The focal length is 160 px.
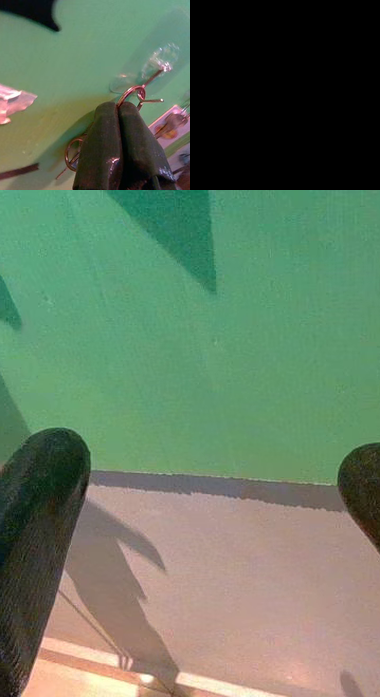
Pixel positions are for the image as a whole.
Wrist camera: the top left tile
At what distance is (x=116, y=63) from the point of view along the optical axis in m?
0.092

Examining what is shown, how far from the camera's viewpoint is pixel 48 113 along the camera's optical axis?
0.321ft

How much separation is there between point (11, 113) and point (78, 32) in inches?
2.13

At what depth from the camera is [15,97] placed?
0.263 ft

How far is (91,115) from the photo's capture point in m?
0.116

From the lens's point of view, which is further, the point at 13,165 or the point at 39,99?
the point at 13,165

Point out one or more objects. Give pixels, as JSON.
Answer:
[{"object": "key ring", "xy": [130, 92]}]

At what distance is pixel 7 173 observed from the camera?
0.123m

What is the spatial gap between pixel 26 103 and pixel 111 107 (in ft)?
0.155

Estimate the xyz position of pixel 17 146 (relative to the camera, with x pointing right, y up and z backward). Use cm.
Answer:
(-5.1, -3.4, -10.8)

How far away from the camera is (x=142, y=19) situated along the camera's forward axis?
7.9cm

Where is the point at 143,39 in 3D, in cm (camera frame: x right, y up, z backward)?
(2.7, 3.1, -8.8)

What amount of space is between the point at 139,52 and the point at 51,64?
1.98 inches

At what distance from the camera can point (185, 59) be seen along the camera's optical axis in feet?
0.380

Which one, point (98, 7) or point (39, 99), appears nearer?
point (98, 7)

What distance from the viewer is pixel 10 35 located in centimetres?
6.1

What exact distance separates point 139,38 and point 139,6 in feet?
0.057

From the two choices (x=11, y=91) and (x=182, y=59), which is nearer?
(x=11, y=91)
